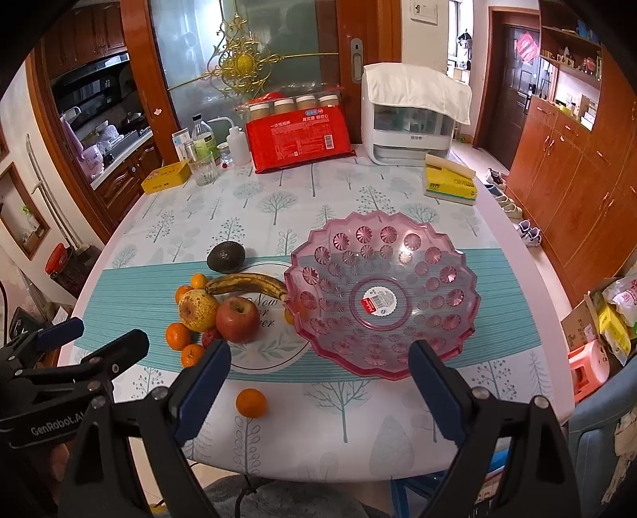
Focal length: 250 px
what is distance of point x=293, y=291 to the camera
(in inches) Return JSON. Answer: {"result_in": 12.5}
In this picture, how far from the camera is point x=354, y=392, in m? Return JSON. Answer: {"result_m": 0.294}
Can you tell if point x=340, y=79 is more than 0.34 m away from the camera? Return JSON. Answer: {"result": true}
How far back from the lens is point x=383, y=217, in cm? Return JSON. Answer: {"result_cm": 39.9}
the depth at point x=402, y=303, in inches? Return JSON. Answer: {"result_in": 14.4}
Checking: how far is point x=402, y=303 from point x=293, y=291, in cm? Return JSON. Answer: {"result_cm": 17.2}
